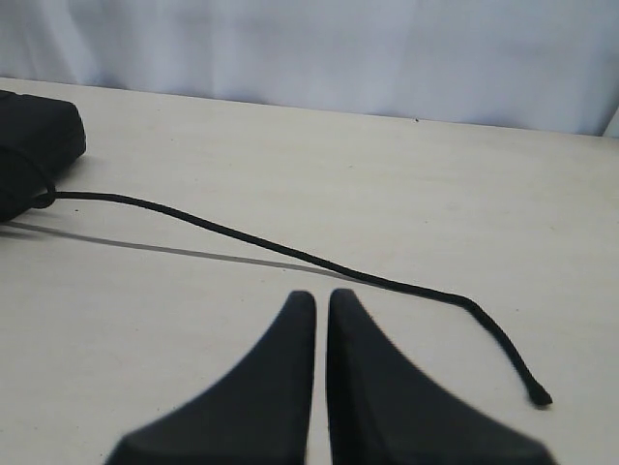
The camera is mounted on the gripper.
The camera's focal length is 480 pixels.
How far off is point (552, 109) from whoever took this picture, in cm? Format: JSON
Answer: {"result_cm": 68.0}
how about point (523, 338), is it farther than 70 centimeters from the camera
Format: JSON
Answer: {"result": false}
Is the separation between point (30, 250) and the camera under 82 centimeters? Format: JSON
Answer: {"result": true}
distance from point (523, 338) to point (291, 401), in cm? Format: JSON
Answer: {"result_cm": 34.6}
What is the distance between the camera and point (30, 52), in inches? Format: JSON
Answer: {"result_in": 26.7}
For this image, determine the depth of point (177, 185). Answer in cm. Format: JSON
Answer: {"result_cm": 50.5}
